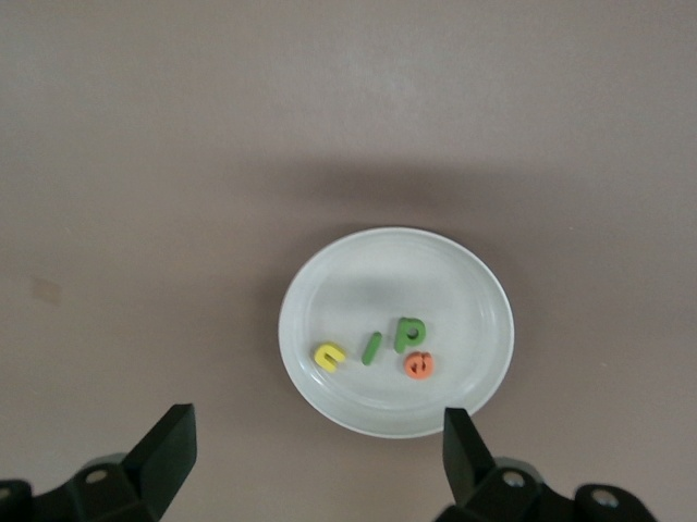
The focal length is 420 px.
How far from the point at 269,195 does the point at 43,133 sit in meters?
0.204

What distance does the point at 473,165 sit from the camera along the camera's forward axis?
0.337m

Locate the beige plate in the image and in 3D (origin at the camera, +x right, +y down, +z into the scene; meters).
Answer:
(403, 273), at (0.045, 0.009, 0.364)

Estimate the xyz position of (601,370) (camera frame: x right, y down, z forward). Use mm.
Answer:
(226, 97, 377)

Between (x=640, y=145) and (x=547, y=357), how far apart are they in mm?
191

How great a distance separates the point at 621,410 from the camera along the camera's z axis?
0.387 meters

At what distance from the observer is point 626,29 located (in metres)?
0.300

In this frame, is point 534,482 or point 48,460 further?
point 48,460

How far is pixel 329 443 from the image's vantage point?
0.427 metres

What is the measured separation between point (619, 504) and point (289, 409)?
0.361 meters

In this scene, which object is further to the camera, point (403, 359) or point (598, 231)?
point (403, 359)

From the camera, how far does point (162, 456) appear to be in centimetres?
12.3

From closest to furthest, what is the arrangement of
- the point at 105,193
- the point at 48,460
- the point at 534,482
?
the point at 534,482 < the point at 105,193 < the point at 48,460

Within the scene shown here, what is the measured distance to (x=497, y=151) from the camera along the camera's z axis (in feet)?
1.089

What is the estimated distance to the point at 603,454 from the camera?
402 millimetres

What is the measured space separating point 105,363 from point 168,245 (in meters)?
0.152

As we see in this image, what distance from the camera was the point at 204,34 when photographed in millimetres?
326

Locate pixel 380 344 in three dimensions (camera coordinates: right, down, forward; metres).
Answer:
(0.027, 0.074, 0.385)
